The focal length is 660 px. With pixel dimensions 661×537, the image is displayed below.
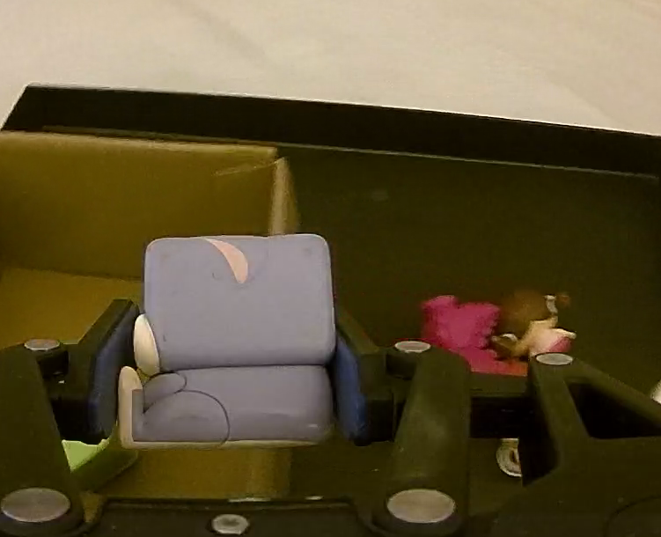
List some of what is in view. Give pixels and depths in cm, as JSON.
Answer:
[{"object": "pink toy", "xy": [463, 327], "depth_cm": 29.6}, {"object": "small doll", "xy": [533, 327], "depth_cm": 30.2}]

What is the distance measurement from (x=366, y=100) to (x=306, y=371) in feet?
1.10

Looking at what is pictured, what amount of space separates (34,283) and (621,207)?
33.6 cm

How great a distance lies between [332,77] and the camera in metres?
0.44

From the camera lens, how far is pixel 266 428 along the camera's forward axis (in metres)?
0.12

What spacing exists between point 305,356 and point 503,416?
0.129ft

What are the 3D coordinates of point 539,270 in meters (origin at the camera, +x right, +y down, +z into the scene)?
(0.114, 0.004, 0.348)

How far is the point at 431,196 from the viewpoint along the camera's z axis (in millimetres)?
371

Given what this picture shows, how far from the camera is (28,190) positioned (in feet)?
0.88

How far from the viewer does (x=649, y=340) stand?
326 millimetres

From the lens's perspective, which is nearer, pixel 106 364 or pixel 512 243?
pixel 106 364

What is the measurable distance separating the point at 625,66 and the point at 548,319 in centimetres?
27.1

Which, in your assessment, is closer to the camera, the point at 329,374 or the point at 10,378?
the point at 10,378

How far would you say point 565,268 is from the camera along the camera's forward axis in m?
0.35

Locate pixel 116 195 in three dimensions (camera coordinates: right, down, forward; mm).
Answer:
(-90, -30, 267)

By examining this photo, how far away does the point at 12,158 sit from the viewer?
255 millimetres

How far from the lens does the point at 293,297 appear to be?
0.391 feet
